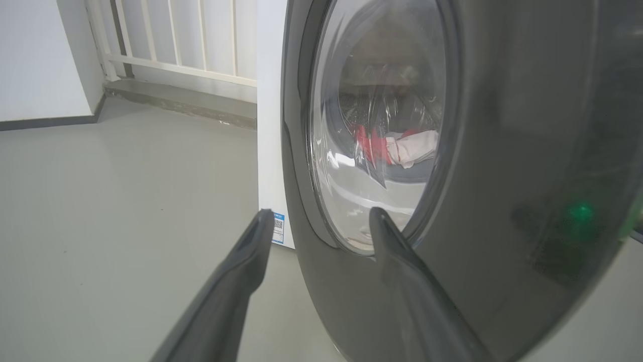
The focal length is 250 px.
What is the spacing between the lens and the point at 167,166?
3.441 feet

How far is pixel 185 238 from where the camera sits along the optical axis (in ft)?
2.414

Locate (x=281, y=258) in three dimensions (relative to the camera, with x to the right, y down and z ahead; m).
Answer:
(-0.112, 0.241, 0.710)

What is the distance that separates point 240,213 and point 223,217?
0.056m

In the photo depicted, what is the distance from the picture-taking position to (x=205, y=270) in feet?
2.132

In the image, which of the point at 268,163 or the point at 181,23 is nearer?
the point at 268,163

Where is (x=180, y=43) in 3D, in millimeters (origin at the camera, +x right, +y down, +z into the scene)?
(-733, -693, 1271)

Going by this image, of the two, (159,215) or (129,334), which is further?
(159,215)

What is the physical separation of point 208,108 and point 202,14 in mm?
453

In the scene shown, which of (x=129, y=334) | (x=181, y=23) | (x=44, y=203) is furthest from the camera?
(x=181, y=23)

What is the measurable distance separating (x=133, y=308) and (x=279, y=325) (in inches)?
13.20

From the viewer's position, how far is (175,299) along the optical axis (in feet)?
1.887

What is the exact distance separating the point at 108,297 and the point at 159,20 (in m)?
1.322

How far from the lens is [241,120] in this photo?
53.14 inches

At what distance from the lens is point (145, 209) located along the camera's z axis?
32.20 inches

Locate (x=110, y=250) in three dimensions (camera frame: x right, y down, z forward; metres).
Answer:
(-0.586, 0.211, 0.669)

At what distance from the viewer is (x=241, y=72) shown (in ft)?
4.237

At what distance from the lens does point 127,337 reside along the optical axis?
494 millimetres

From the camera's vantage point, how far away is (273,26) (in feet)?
1.375

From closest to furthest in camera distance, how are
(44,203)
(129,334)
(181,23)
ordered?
1. (129,334)
2. (44,203)
3. (181,23)

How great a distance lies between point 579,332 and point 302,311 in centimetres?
71.4

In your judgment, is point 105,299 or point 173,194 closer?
point 105,299

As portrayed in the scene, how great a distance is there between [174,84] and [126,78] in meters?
0.329
